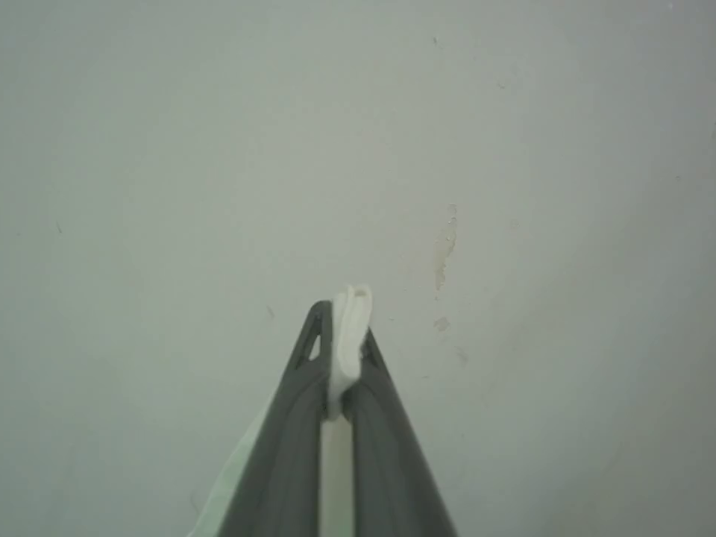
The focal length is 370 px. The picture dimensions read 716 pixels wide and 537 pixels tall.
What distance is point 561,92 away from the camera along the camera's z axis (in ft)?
1.37

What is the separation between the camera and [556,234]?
0.43m

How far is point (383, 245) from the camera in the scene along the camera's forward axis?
386 mm

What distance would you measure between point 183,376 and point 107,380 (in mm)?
70

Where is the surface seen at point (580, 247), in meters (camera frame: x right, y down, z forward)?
(0.262, -0.024, 0.438)

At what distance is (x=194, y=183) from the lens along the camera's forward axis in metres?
0.34

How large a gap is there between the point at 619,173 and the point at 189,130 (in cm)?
48.6

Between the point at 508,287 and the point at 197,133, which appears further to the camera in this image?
the point at 508,287

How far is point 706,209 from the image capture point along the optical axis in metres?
0.48

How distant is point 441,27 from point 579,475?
0.55 m

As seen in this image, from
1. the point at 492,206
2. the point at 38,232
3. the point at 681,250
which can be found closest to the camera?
the point at 38,232

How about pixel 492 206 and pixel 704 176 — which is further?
pixel 704 176

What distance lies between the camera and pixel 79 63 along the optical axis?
31.0 centimetres

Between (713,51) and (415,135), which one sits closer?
(415,135)

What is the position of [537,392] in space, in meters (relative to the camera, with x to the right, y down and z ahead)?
(0.206, 0.144, 0.432)

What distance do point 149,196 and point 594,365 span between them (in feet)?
1.73

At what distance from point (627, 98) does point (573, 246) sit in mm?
195

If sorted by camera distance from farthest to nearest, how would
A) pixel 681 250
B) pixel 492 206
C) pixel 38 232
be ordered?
pixel 681 250 > pixel 492 206 > pixel 38 232

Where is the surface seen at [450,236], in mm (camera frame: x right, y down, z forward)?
(99, -34, 401)

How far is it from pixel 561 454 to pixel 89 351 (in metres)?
0.53

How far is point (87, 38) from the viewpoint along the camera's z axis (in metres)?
0.31

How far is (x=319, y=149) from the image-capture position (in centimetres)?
36.3

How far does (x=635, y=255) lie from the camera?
0.46 metres
